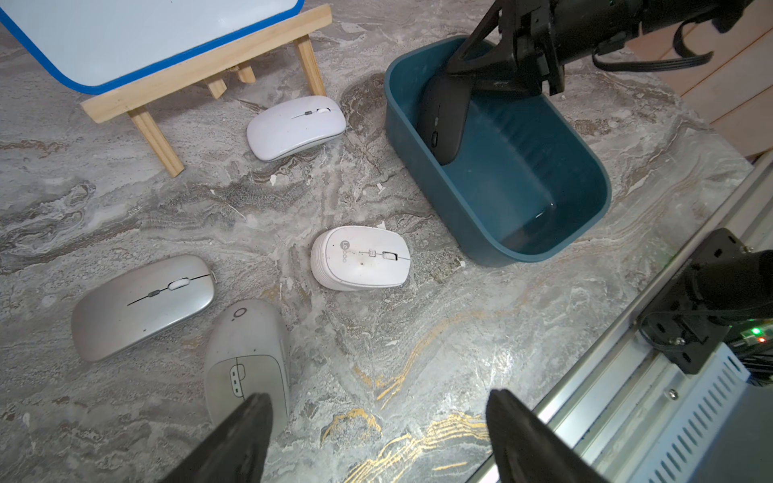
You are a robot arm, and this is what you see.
**Based on the photo, which is farther from the gripper's fingertips: the white mouse at (360, 257) or the pale grey oval mouse at (149, 299)?**
pale grey oval mouse

**Looking at this image, if the gripper moves 10 centimetres forward, will the fingertips stop short of the slim black mouse at (447, 94)? True or false?**
true

**which direction does the slim black mouse at (447, 94) need to be dragged to reach the pale grey oval mouse at (149, 299), right or left?**
left

**In the image, to move the white mouse at (360, 257) to the slim black mouse at (447, 94), is the direction down or up?**
up

